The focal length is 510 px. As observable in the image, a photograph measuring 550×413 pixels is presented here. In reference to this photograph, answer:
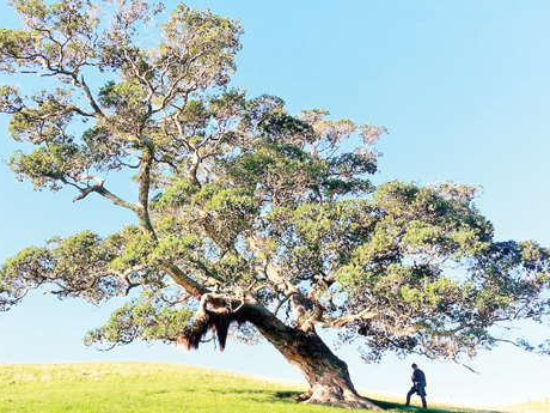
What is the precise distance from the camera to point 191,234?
1804cm

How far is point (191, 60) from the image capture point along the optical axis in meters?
19.5

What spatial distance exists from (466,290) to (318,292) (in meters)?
5.49

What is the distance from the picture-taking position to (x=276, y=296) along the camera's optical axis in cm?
2189

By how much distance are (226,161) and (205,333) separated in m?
7.60

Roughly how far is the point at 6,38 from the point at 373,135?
17.7 meters

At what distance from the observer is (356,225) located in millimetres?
19722

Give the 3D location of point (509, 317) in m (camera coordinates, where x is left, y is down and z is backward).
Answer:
(-9.46, 4.48, -21.07)

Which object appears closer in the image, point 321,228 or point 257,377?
point 321,228

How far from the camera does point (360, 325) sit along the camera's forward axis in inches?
909

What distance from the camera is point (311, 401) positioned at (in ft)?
68.7

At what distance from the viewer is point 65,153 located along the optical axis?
1985 centimetres

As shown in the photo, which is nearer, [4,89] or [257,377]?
[4,89]

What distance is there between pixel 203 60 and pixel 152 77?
7.12ft

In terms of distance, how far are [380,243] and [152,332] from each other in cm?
850

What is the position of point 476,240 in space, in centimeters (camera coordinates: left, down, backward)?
(-762, 127, -1974)

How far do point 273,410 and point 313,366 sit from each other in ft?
16.2

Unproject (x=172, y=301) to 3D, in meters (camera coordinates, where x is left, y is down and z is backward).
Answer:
(3.71, 3.43, -18.56)

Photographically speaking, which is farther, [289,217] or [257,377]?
[257,377]

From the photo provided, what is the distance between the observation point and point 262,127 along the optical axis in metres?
23.8

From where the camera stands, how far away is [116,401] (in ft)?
64.0
